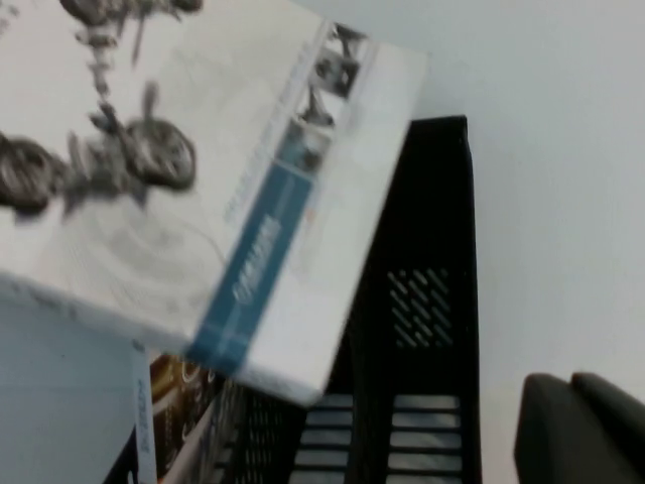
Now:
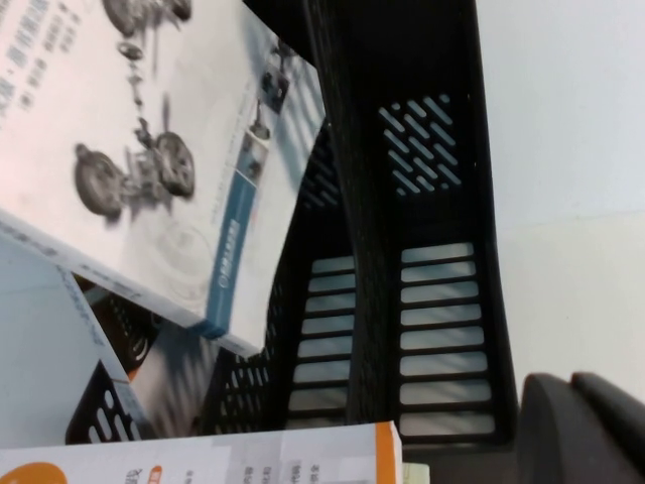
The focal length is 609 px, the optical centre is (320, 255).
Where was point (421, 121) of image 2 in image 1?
[423, 287]
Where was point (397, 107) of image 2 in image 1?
[403, 273]
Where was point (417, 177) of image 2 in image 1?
[415, 333]
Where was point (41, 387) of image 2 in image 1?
out of view
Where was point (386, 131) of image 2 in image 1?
[392, 291]
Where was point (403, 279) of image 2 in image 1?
[394, 423]
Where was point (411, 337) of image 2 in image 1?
[396, 480]
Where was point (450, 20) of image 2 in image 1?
[454, 214]
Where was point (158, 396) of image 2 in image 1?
out of view
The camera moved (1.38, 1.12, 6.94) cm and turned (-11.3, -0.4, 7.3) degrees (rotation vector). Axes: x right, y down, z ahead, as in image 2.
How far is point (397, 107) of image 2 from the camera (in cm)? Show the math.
Same point in image 1: (403, 273)
Lens distortion: small
With the camera's turn undone = (403, 273) rotated by (11.3, 0.4, -7.3) degrees = (403, 141)
Parallax in y = 141 - 107 = 34 px
Pixels from centre = 141 - 255 = -114 px
Depth = (focal length × move down - pixels from centre × move ahead) / parallax = (609 × 1.12 - (-114) × 6.94) / 34 = (682.08 - (-791.16)) / 34 = 1473.24 / 34 = 43.3 cm
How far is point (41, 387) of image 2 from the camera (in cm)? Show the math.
Same point in image 1: out of view, so can't triangulate
Depth by eye ≈ 50.3 cm
